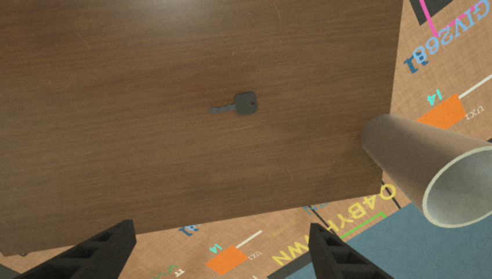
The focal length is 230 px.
Aligning the claw with the key at column 239, row 104 in the gripper's own frame takes 0.5 centimetres right and 5.1 centimetres up.
For the TCP to aim directly at the cup at column 426, row 160, the required in-plane correction is 14.1 centimetres right and 2.4 centimetres up.
Of pixel column 22, row 147 and pixel column 476, row 135, the one the claw is nearest to is pixel column 22, row 147.
The sideways and vertical offset from the gripper's axis to pixel column 286, row 82 is 5.1 centimetres right and 7.1 centimetres up.
